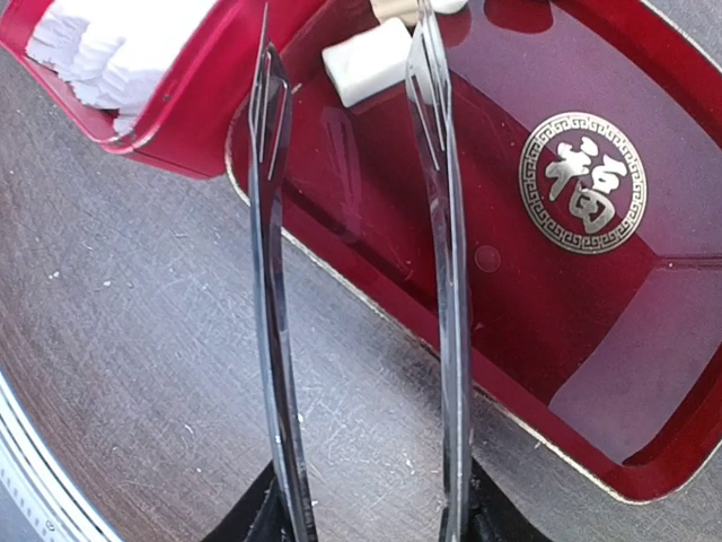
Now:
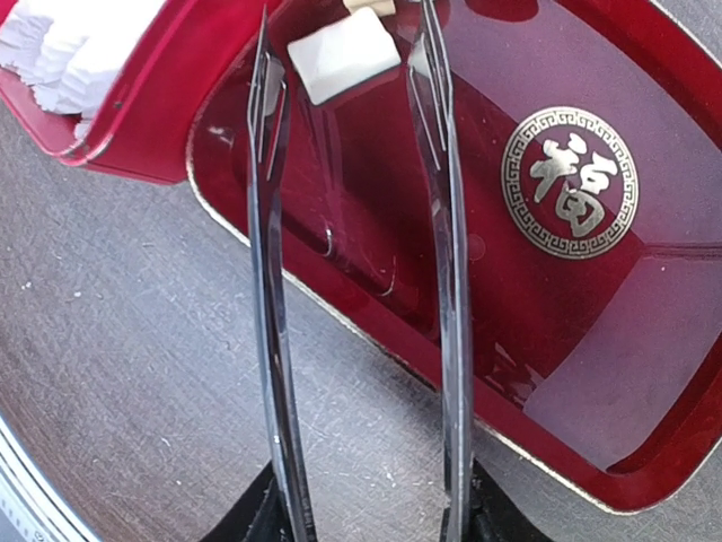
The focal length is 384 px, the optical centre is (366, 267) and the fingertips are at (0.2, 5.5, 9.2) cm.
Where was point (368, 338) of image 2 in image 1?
[395, 323]
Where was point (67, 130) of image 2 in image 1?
[106, 123]
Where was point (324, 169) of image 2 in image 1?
[353, 167]
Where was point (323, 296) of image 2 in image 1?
[352, 283]
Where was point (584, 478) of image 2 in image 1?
[598, 467]
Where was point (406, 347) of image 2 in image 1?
[430, 332]
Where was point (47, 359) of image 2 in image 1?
[72, 347]
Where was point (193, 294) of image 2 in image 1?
[224, 283]
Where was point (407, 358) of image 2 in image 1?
[431, 342]
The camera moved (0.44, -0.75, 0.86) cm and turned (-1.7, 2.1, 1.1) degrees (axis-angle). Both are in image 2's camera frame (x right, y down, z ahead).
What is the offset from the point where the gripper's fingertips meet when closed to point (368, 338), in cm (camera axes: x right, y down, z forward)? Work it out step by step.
In image 1: (395, 323)
Lens distortion: small
Without the rotation = (395, 323) rotated by (1.7, -2.1, -1.1) degrees = (382, 311)
Shift in y = 311 - 338 = -27 px
Pixels from centre = 311 - 267 = 44 px
Depth = (focal length * move down - pixels from centre * move ahead) / shift = (384 * (-0.75) - 44 * 0.86) / (-27) = (-288 - 37.84) / (-27) = -325.84 / (-27) = 12.1 cm
Right of the camera = (x - centre x) * depth / focal length = (368 - 366) * 12.1 / 384 = 0.1 cm
Down from the camera = (y - centre y) * depth / focal length = (338 - 267) * 12.1 / 384 = 2.2 cm
From the fingertips = (right, down, depth) - fingertips = (0.1, 2.2, 12.1) - (0.2, 5.5, 9.2) = (-0.1, -3.3, 2.9) cm
Between the fingers? no
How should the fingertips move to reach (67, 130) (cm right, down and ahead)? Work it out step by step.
In image 1: (106, 123)
Lens distortion: too large to triangulate
Depth: about 11.5 cm
Right of the camera: about -12.1 cm
Down from the camera: about -5.6 cm
From the fingertips = (right, down, depth) - fingertips = (-12.1, -5.6, 11.5) - (0.2, 5.5, 9.2) = (-12.3, -11.1, 2.3) cm
Between the fingers? no
